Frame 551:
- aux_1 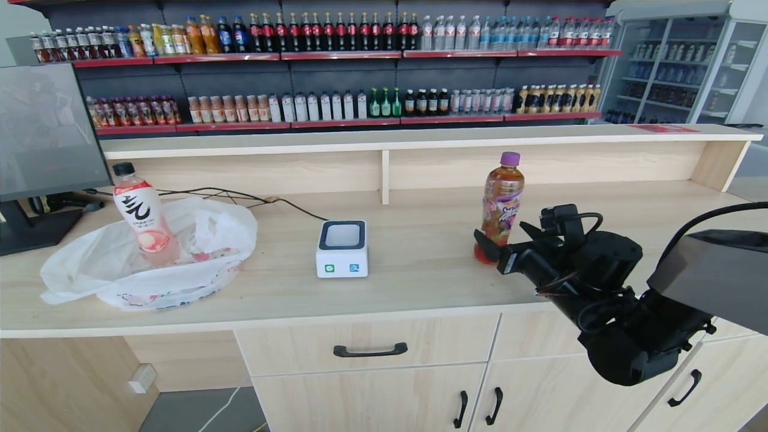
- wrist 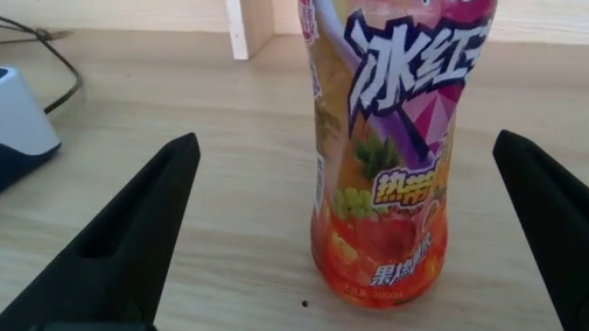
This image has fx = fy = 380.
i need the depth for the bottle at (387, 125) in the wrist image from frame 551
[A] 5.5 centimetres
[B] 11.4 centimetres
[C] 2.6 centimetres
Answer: [B] 11.4 centimetres
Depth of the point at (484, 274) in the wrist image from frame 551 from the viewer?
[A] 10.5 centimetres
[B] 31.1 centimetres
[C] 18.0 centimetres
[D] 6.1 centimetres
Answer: [C] 18.0 centimetres
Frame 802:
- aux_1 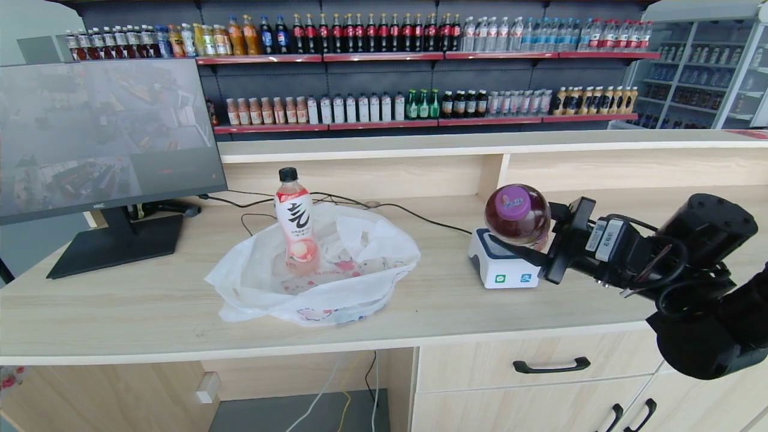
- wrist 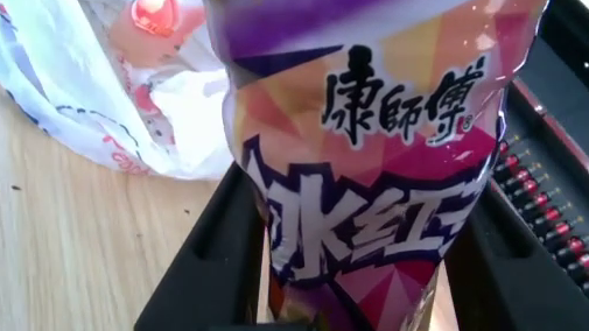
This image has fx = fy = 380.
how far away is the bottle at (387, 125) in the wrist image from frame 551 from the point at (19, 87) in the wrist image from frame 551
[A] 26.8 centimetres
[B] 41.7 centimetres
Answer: [A] 26.8 centimetres
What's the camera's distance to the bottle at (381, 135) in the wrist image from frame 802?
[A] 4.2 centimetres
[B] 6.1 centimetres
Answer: [B] 6.1 centimetres
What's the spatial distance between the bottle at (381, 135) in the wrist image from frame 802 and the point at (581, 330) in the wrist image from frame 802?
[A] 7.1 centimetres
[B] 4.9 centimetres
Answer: [B] 4.9 centimetres
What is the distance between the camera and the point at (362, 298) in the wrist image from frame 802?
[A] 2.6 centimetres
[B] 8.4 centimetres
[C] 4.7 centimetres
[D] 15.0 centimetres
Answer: [B] 8.4 centimetres
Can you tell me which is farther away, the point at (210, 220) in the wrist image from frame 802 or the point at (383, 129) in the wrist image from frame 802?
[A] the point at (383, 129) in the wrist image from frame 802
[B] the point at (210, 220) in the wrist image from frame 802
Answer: [B] the point at (210, 220) in the wrist image from frame 802
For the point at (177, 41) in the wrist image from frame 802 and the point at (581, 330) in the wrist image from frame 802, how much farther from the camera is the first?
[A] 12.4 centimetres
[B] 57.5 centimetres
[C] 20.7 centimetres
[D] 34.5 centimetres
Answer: [D] 34.5 centimetres
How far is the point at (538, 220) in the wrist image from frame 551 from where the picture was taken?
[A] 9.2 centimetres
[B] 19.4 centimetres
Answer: [A] 9.2 centimetres
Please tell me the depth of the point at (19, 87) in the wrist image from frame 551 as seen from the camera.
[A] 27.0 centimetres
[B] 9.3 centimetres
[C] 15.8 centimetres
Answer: [A] 27.0 centimetres
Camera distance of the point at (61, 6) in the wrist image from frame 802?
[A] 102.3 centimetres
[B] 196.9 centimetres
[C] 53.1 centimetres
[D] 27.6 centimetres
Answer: [D] 27.6 centimetres
